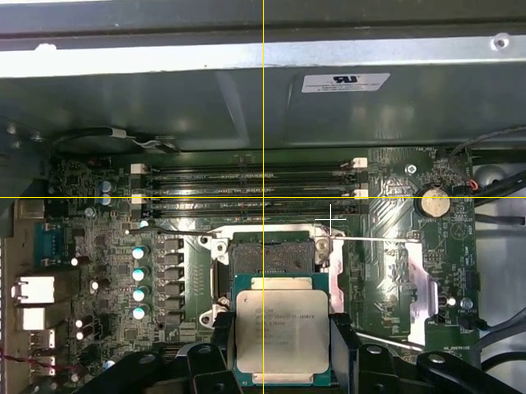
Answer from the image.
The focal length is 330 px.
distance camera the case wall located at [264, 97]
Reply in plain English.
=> That's 134 millimeters.
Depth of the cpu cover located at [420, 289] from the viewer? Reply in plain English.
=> 177 millimeters, roughly.
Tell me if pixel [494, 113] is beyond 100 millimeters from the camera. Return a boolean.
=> True
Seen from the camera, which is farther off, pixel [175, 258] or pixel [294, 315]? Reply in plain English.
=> That's pixel [175, 258].
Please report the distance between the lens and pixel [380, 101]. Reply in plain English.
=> Its depth is about 141 millimeters.
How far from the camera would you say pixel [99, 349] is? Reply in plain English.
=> About 228 millimeters from the camera.
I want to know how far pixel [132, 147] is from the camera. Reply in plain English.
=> 222 millimeters or so.
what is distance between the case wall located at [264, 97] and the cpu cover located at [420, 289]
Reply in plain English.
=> It's about 132 millimeters.
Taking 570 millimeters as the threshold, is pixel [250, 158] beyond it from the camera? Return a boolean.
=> False
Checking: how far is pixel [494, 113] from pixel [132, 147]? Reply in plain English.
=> ~213 millimeters
